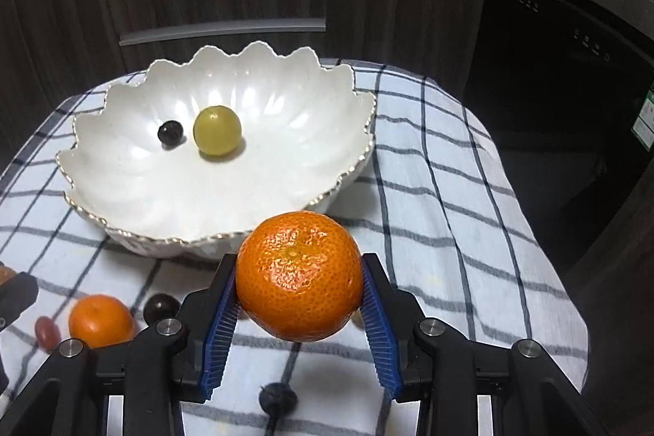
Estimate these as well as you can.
[request] The yellow-green fruit at pixel (215, 127) is smaller than the blueberry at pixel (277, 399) in real life: false or true?
A. false B. true
[reply] A
[request] Is the arm more likely to bump nearby things while moving the yellow-green fruit at pixel (215, 127) than while moving the blueberry?
A. yes B. no
[reply] A
